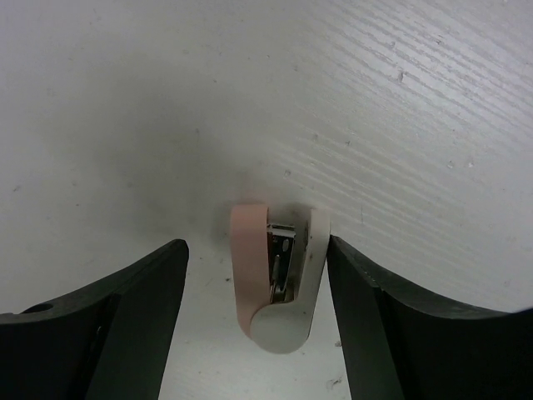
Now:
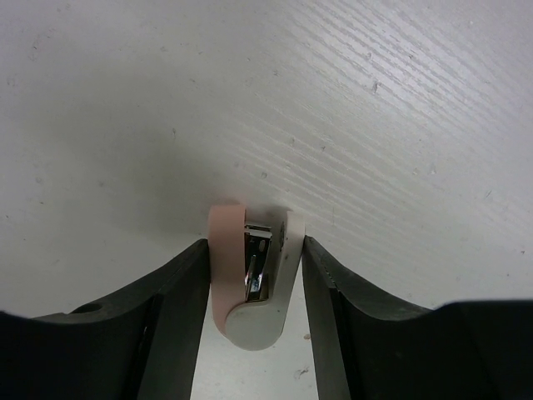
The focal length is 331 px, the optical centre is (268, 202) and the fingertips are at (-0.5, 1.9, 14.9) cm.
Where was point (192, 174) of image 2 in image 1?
[215, 174]
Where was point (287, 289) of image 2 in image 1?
[313, 290]
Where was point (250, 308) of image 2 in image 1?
[275, 310]
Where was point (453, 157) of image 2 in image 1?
[493, 147]
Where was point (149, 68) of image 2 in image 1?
[171, 71]
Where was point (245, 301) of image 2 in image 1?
[270, 302]
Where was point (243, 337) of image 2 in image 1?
[269, 340]
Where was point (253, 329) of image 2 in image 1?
[278, 331]
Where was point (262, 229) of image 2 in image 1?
[285, 228]
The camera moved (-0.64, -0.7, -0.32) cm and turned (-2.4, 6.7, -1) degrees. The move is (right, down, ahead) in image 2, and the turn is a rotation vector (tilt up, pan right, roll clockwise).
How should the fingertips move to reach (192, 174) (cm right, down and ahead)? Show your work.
Match in image 1: (215, 174)
Lens distortion: small
Without the rotation = (215, 174) rotated by (2.4, -6.7, 1) degrees = (175, 158)
Parallax in x = 175 − 192 = -17 px
Pixels from centre = 175 − 268 = -93 px
Depth = (focal length × move right − pixels from centre × move ahead) ÷ parallax = (331 × (-0.64) − (-93) × (-0.32)) ÷ (-17) = (-211.84 − 29.76) ÷ (-17) = -241.6 ÷ (-17) = 14.2 cm
Right of the camera = (x − centre x) × depth ÷ focal length = (192 − 268) × 14.2 ÷ 331 = -3.3 cm
Down from the camera = (y − centre y) × depth ÷ focal length = (174 − 202) × 14.2 ÷ 331 = -1.2 cm
From the fingertips = (right, down, depth) − fingertips = (-3.3, -1.2, 14.2) − (-0.5, 1.9, 14.9) = (-2.8, -3.1, -0.7) cm
Is that point where the fingertips would close? no
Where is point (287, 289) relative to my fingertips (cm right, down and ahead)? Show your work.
Match in image 1: (313, 290)
Lens distortion: small
Without the rotation = (313, 290) rotated by (2.4, -6.7, 1) degrees = (272, 275)
Parallax in x = 272 − 287 = -15 px
Pixels from centre = 272 − 268 = 4 px
Depth = (focal length × move right − pixels from centre × move ahead) ÷ parallax = (331 × (-0.64) − 4 × (-0.32)) ÷ (-15) = (-211.84 − (-1.28)) ÷ (-15) = -210.56 ÷ (-15) = 14.0 cm
Right of the camera = (x − centre x) × depth ÷ focal length = (287 − 268) × 14.0 ÷ 331 = 0.8 cm
Down from the camera = (y − centre y) × depth ÷ focal length = (289 − 202) × 14.0 ÷ 331 = 3.7 cm
From the fingertips = (right, down, depth) − fingertips = (0.8, 3.7, 14.0) − (-0.5, 1.9, 14.9) = (1.3, 1.8, -0.9) cm
Is that point where the fingertips would close? yes
